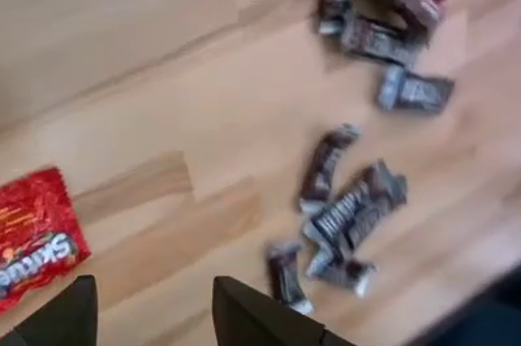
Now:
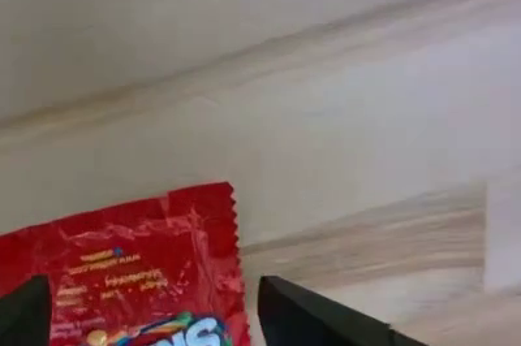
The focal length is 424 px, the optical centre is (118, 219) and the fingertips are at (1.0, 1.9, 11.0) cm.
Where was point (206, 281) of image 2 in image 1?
[56, 216]
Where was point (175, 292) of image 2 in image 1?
[41, 223]
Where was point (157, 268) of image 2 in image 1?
[30, 212]
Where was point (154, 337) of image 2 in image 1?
[35, 247]
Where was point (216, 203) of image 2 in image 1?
[53, 177]
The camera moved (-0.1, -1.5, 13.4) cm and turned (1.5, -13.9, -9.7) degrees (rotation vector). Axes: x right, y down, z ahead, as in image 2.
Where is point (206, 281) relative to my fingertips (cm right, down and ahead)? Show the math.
Match in image 1: (56, 216)
Lens distortion: small
Corrected for the turn = (56, 216) rotated by (-1.5, 13.9, 9.7) degrees = (159, 225)
Disparity in y = 225 - 281 = -56 px
Pixels from centre = 225 - 219 = 6 px
Depth = (focal length * move down - pixels from centre * move ahead) / disparity = (424 * (-1.5) - 6 * 13.4) / (-56) = (-636 - 80.4) / (-56) = -716.4 / (-56) = 12.8 cm
Right of the camera = (x - centre x) * depth / focal length = (206 - 118) * 12.8 / 424 = 2.7 cm
Down from the camera = (y - centre y) * depth / focal length = (281 - 219) * 12.8 / 424 = 1.9 cm
Offset = (right, down, depth) - fingertips = (2.7, 1.9, 12.8) - (1.0, 1.9, 11.0) = (1.7, 0.0, 1.8) cm
Between the fingers? no
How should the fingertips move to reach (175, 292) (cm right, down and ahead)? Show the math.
Match in image 1: (41, 223)
Lens distortion: small
Corrected for the turn = (41, 223) rotated by (-1.5, 13.9, 9.7) degrees = (144, 230)
Disparity in y = 230 - 292 = -62 px
Pixels from centre = 230 - 219 = 11 px
Depth = (focal length * move down - pixels from centre * move ahead) / disparity = (424 * (-1.5) - 11 * 13.4) / (-62) = (-636 - 147.4) / (-62) = -783.4 / (-62) = 12.6 cm
Right of the camera = (x - centre x) * depth / focal length = (175 - 118) * 12.6 / 424 = 1.7 cm
Down from the camera = (y - centre y) * depth / focal length = (292 - 219) * 12.6 / 424 = 2.2 cm
Offset = (right, down, depth) - fingertips = (1.7, 2.2, 12.6) - (1.0, 1.9, 11.0) = (0.7, 0.3, 1.6) cm
Between the fingers? maybe
